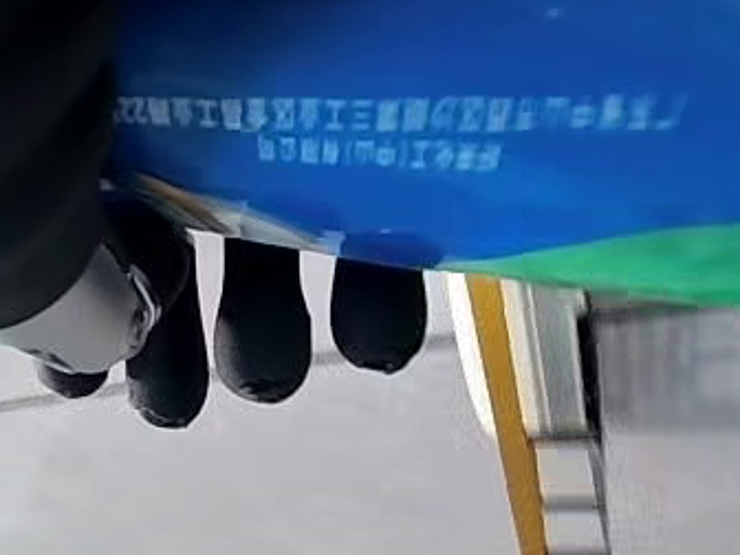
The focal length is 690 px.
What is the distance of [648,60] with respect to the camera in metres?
0.068

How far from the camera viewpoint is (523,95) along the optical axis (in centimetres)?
7.0

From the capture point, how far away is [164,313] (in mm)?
130

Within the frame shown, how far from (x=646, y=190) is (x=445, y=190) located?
17 millimetres

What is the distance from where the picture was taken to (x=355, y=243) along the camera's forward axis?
0.284 ft

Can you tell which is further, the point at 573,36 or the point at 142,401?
the point at 142,401

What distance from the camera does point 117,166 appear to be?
8.7 cm

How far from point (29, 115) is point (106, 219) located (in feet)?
0.085

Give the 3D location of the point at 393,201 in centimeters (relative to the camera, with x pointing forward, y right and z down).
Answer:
(7.8, 0.2, -0.8)

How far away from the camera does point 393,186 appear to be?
0.077m

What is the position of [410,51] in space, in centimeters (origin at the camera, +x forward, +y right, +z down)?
(7.1, 0.3, -2.1)

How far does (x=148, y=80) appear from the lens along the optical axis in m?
0.079

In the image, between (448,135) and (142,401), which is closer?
(448,135)

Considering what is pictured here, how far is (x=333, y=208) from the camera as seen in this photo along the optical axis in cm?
8.2

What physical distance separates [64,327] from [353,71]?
0.169 ft

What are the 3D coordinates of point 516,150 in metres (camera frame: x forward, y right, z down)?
(0.072, 0.013, -0.012)

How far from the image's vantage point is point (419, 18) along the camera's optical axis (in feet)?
0.231

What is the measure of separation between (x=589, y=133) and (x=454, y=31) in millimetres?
15

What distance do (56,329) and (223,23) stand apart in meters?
0.046
